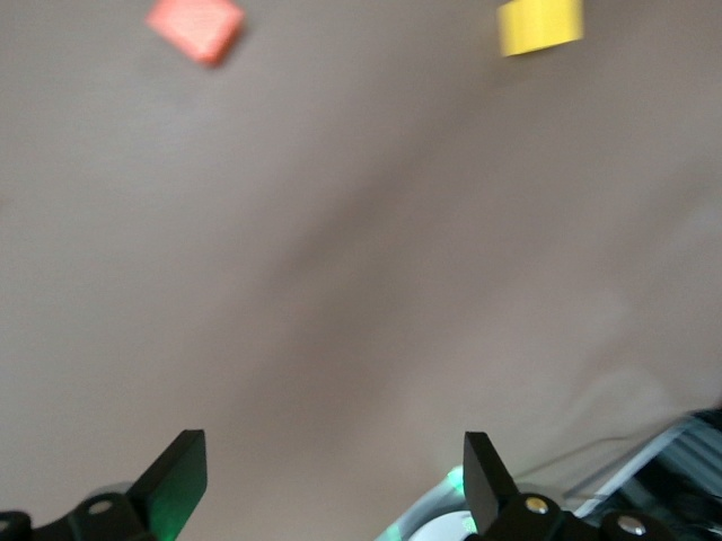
Could you estimate how far the surface at column 269, row 336 is from the camera?
Somewhere near 505 millimeters.
Is the surface at column 159, row 115 less than 800 millimeters away from where the picture was taken?
Yes
Which one's nearer, the surface at column 468, row 21 or the surface at column 649, row 176?
the surface at column 468, row 21
Please tell me the depth of the surface at column 98, row 317 as seen from the camera.
That's 455 millimeters.
At what distance from the camera does the surface at column 26, row 28 appear?
I'd estimate 371 millimeters.
How far away from the viewer does the surface at column 178, row 175 sit?
The surface at column 178, row 175 sits about 433 millimeters away.
Calculate the distance from the surface at column 98, row 317 to the surface at column 26, row 28.
Around 268 millimeters.
